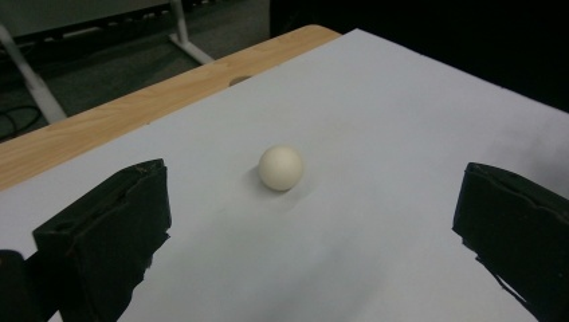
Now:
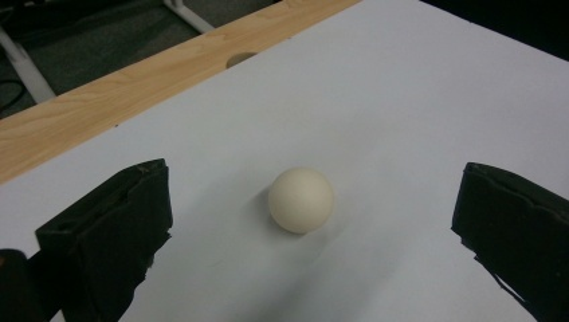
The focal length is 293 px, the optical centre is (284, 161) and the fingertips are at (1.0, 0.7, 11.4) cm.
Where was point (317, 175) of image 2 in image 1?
[292, 150]
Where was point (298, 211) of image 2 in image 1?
[278, 172]
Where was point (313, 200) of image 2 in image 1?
[288, 165]
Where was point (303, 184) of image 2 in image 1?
[281, 154]
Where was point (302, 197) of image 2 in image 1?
[280, 161]
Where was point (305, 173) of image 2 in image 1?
[282, 148]
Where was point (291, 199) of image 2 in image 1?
[272, 164]
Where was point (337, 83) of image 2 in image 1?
[315, 97]
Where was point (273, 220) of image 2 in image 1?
[262, 183]
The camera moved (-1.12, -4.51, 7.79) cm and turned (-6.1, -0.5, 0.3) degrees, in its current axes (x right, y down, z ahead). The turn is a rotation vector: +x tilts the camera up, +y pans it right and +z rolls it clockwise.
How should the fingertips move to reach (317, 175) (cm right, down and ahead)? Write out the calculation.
In image 1: (292, 150)
Lens distortion: small
With the camera's turn undone = (292, 150) rotated by (6.1, 0.5, -0.3) degrees = (295, 118)
Parallax in y = 118 − 175 = -57 px
Pixels from centre = 118 − 161 = -43 px
Depth = (focal length × move down − pixels from centre × move ahead) ÷ parallax = (293 × (-4.51) − (-43) × 7.79) ÷ (-57) = (-1321.43 − (-334.97)) ÷ (-57) = -986.46 ÷ (-57) = 17.3 cm
Right of the camera = (x − centre x) × depth ÷ focal length = (317 − 284) × 17.3 ÷ 293 = 1.9 cm
Down from the camera = (y − centre y) × depth ÷ focal length = (175 − 161) × 17.3 ÷ 293 = 0.8 cm
From the fingertips = (right, down, depth) − fingertips = (1.9, 0.8, 17.3) − (1.0, 0.7, 11.4) = (0.9, 0.1, 5.9) cm
Between the fingers? no
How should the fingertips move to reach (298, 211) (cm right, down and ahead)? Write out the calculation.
In image 1: (278, 172)
Lens distortion: small
With the camera's turn undone = (278, 172) rotated by (6.1, 0.5, -0.3) degrees = (281, 141)
Parallax in y = 141 − 211 = -70 px
Pixels from centre = 141 − 161 = -20 px
Depth = (focal length × move down − pixels from centre × move ahead) ÷ parallax = (293 × (-4.51) − (-20) × 7.79) ÷ (-70) = (-1321.43 − (-155.8)) ÷ (-70) = -1165.63 ÷ (-70) = 16.7 cm
Right of the camera = (x − centre x) × depth ÷ focal length = (298 − 284) × 16.7 ÷ 293 = 0.8 cm
Down from the camera = (y − centre y) × depth ÷ focal length = (211 − 161) × 16.7 ÷ 293 = 2.8 cm
From the fingertips = (right, down, depth) − fingertips = (0.8, 2.8, 16.7) − (1.0, 0.7, 11.4) = (-0.2, 2.1, 5.3) cm
Between the fingers? no
